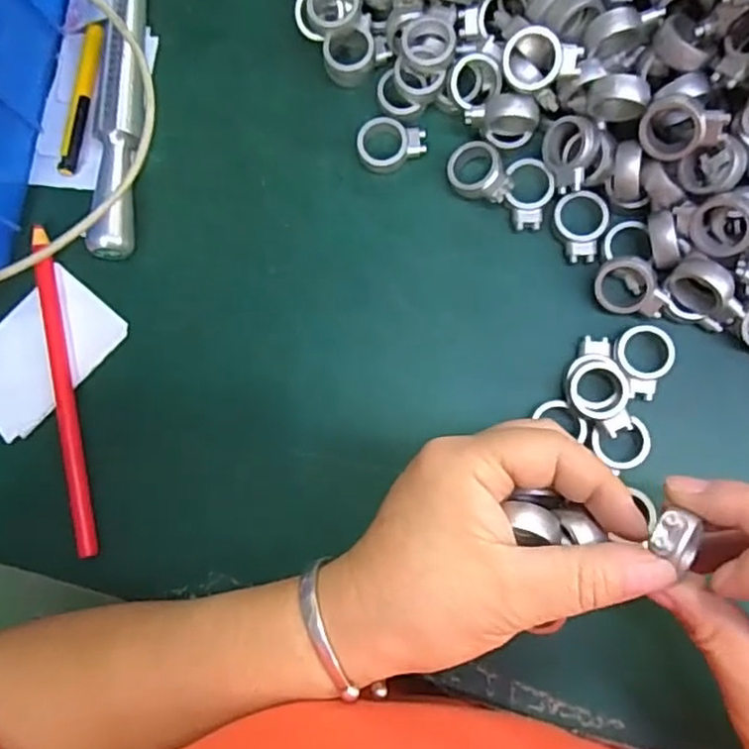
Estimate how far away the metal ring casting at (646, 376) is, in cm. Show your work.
Opposite edges: (645, 323), (645, 400)
Real size parallel to the image plane ≈ 3.5 cm
Apparent size = 400 - 323 = 77 px
Focal length ≈ 650 px
Distance = focal length * real size / apparent size = 650 * 3.5 / 77 = 29.5 cm
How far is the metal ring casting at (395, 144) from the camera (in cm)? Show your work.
Opposite edges: (355, 144), (427, 144)
Real size parallel to the image plane ≈ 3.6 cm
Apparent size = 427 - 355 = 72 px
Distance = focal length * real size / apparent size = 650 * 3.6 / 72 = 32.5 cm
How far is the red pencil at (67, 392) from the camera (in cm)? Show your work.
Opposite edges: (38, 224), (88, 557)
Real size parallel to the image plane ≈ 17.0 cm
Apparent size = sqrt((88 - 38)^2 + (557 - 224)^2) = 337 px
Distance = focal length * real size / apparent size = 650 * 17.0 / 337 = 32.8 cm
